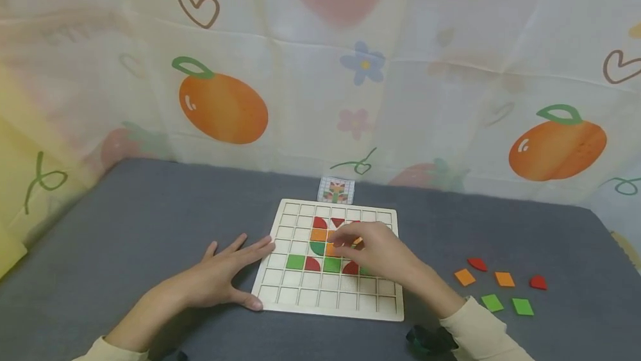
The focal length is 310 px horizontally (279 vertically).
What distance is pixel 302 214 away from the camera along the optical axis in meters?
0.583

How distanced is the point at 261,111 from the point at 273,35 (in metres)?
0.149

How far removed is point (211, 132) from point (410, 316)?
492 mm

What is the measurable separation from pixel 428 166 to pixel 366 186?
0.136 metres

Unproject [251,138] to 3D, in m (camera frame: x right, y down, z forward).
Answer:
(-0.131, -0.090, 0.605)

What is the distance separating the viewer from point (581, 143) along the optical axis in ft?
1.657

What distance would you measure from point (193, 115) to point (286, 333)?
0.432 meters

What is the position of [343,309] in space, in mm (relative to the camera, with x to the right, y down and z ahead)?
(34, 207, 459)

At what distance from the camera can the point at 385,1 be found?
1.236ft

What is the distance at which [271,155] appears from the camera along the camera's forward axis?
637 millimetres

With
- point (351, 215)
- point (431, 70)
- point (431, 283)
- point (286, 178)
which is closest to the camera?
point (431, 283)

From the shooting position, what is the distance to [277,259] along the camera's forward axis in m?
0.511

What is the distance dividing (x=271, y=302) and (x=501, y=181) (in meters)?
0.499

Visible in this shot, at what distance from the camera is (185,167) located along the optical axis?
682mm

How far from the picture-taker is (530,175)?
22.71 inches

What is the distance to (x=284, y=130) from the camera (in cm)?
58.1

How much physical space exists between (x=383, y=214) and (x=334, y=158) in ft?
0.508

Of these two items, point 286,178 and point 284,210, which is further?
point 286,178

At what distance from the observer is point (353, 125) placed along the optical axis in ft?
1.773

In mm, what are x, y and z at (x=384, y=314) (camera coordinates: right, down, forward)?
(93, 215, 450)

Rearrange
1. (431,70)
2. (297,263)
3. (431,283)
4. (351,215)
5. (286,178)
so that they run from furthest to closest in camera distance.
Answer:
(286,178) → (351,215) → (297,263) → (431,70) → (431,283)

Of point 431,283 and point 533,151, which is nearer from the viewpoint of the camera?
point 431,283

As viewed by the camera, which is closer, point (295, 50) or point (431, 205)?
point (295, 50)
